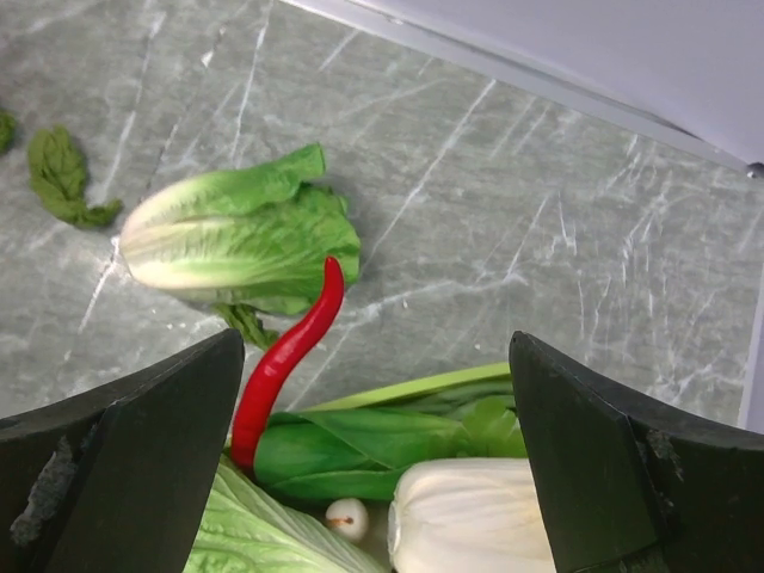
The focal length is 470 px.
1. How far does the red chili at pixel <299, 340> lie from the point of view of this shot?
~28.2 cm
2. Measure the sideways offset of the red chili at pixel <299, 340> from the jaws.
Left by 5.0 cm
